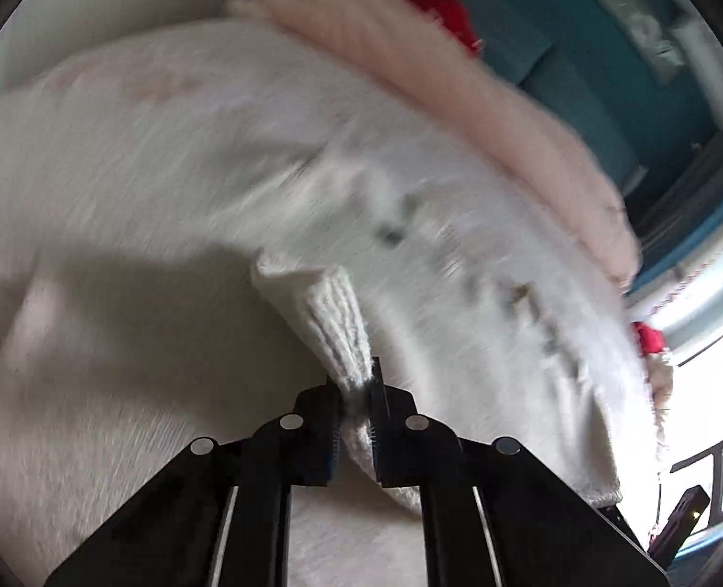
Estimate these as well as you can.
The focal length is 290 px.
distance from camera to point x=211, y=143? 16.5 centimeters.
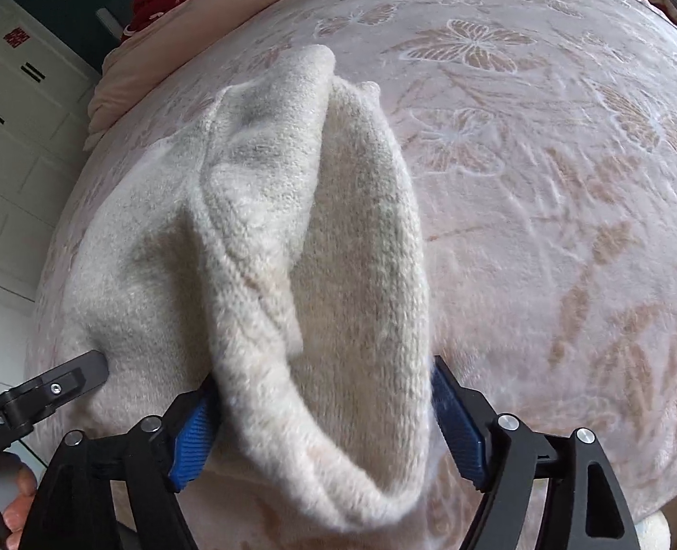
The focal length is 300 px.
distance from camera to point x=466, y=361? 11.8 centimeters.
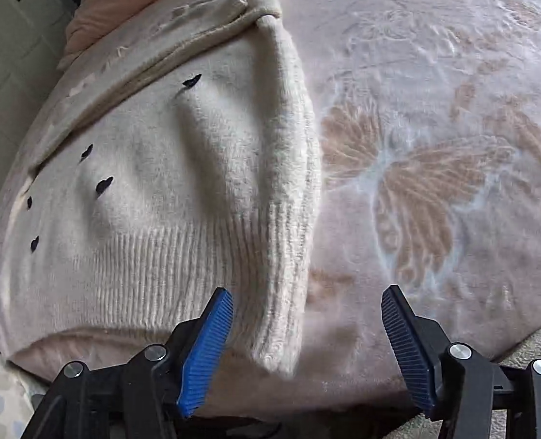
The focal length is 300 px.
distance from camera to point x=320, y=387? 12.1 centimeters.
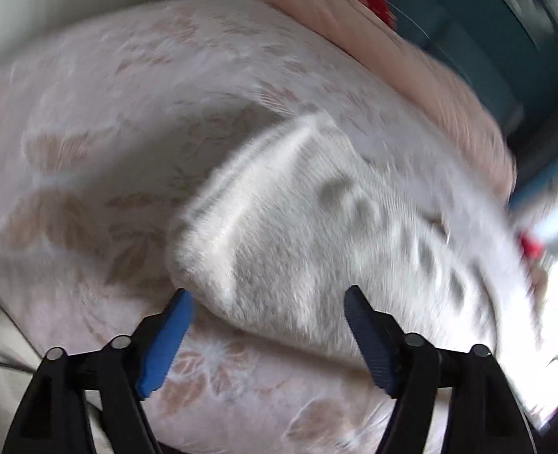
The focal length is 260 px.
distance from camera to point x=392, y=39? 70.4 centimeters.
